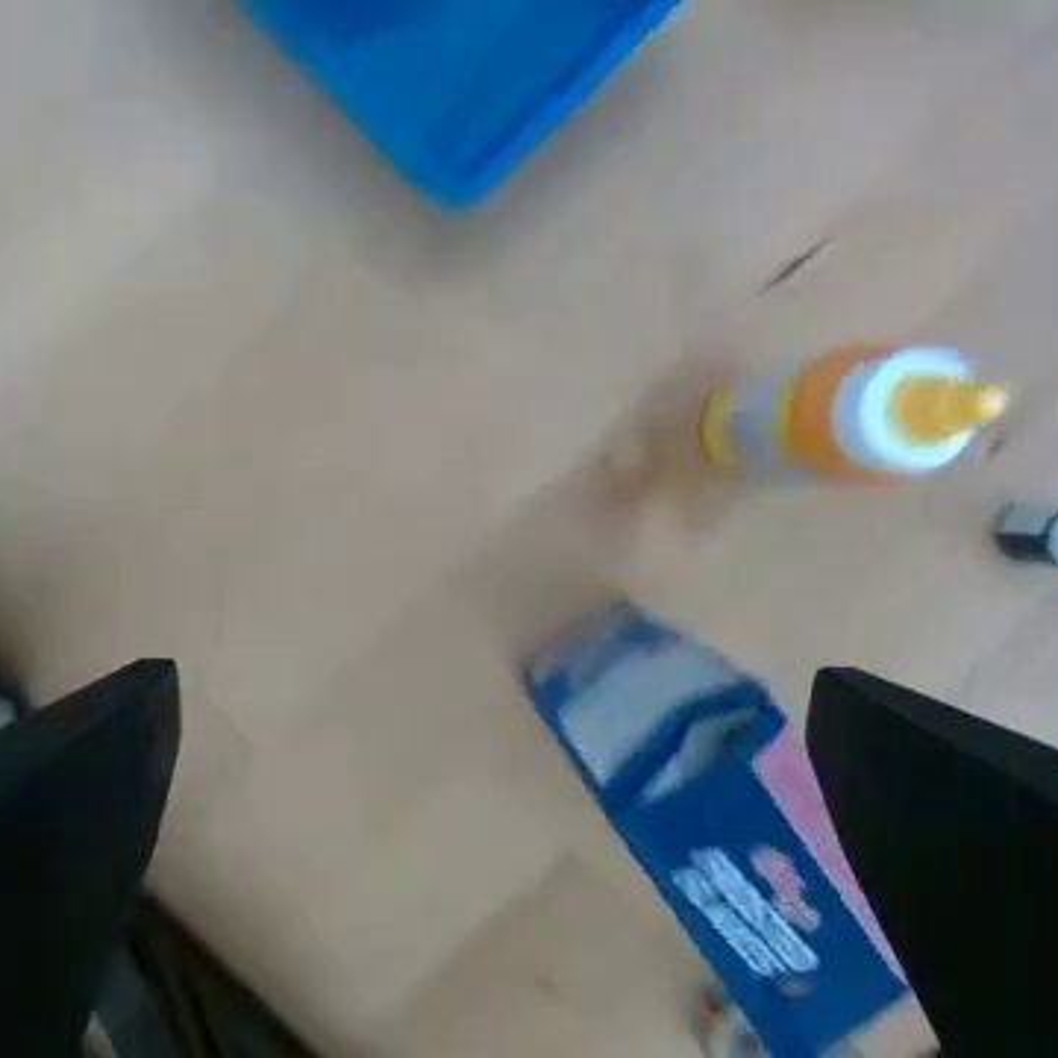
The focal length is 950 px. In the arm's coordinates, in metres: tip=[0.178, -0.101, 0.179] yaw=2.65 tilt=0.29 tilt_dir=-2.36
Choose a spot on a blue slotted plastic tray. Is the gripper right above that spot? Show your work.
Blue slotted plastic tray: pixel (456, 74)
Spot straight below the gripper: (386, 555)
Error right in the image ≈ 0.022 m
Error up in the image ≈ 0.147 m
Image right, in the arm's axes = (cos(yaw), sin(yaw)) = (cos(2.65), sin(2.65)) = (-0.882, 0.472)
Image up, in the arm's axes = (-sin(yaw), cos(yaw)) = (-0.472, -0.882)
Move = error right × image right + error up × image up = 0.022 × (-0.882, 0.472) + 0.147 × (-0.472, -0.882) = (-0.089, -0.119) m
Target = tip + move = (0.178, -0.101) + (-0.089, -0.119) = (0.089, -0.220) m
Length of the move = √((-0.089)² + (-0.119)²) = 0.149 m
Lined up (within 0.02 m)? 0.149 ≥ 0.02, so no
